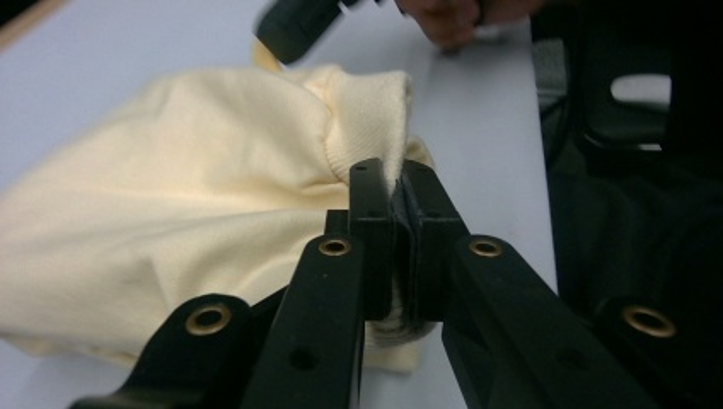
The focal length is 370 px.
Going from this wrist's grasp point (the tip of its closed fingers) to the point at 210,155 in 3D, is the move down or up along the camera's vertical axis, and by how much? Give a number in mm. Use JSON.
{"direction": "up", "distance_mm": 26}

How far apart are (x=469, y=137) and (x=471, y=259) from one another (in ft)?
0.554

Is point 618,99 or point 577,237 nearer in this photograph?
point 577,237

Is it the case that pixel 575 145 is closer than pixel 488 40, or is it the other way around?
pixel 488 40

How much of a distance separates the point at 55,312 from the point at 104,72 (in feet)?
0.857

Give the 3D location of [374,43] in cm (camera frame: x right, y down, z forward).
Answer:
(1.0, -13.0, 29.6)

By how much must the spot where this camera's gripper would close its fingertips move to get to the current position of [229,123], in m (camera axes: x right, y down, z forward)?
(-0.074, -0.042, 0.069)

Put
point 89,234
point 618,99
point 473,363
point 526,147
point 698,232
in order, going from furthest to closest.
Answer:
point 618,99, point 698,232, point 526,147, point 89,234, point 473,363

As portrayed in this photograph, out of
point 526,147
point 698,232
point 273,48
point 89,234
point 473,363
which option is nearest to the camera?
point 473,363

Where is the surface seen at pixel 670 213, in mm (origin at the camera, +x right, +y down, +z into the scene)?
(226, 7, 267)

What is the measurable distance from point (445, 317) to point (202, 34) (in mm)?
358

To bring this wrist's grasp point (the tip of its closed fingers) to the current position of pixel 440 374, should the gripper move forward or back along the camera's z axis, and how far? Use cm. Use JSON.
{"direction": "forward", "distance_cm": 3.7}

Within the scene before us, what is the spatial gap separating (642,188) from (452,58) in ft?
0.610

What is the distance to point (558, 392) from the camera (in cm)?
4.5

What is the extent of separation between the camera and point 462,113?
9.33 inches

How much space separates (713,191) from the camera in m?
0.282

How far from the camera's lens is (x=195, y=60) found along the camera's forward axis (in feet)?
1.033

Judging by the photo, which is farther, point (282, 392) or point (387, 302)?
point (387, 302)

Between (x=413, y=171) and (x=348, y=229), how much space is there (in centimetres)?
3.4

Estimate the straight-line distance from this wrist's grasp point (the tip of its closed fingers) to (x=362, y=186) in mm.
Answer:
23

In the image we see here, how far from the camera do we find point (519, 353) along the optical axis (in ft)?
0.164

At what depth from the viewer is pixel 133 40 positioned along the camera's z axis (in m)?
0.350

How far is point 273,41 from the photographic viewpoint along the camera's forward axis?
17.8cm

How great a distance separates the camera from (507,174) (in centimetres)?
20.4

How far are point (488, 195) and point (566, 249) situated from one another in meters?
0.115

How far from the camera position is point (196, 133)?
7.30 inches

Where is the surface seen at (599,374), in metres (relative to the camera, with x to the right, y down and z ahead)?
(0.030, 0.022, 0.047)
